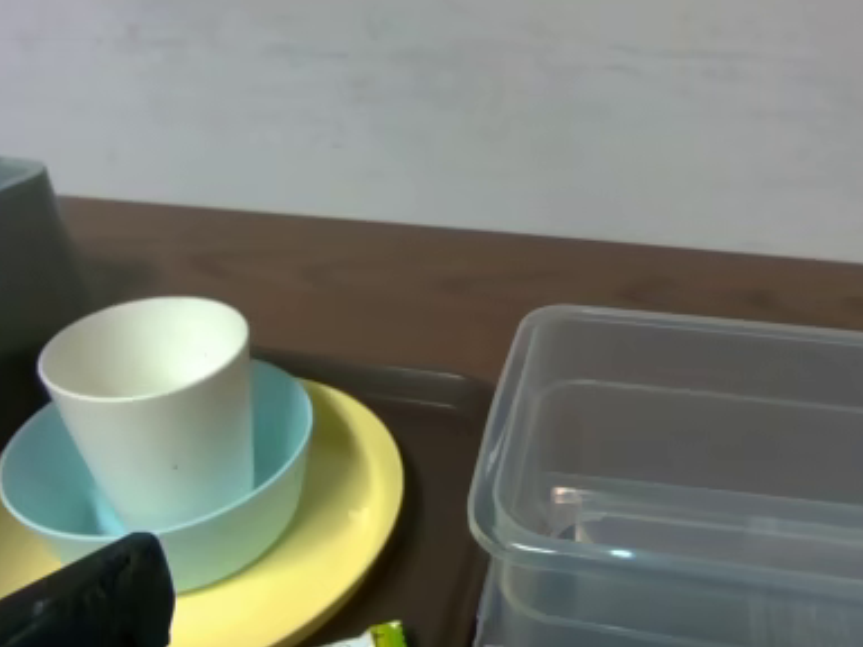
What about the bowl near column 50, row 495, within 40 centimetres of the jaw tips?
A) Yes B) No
A)
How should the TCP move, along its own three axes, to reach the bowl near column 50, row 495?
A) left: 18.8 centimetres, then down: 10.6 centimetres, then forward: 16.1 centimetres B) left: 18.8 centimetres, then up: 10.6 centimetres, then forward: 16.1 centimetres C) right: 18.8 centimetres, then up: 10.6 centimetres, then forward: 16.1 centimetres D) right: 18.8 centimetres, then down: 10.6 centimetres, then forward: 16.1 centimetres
A)
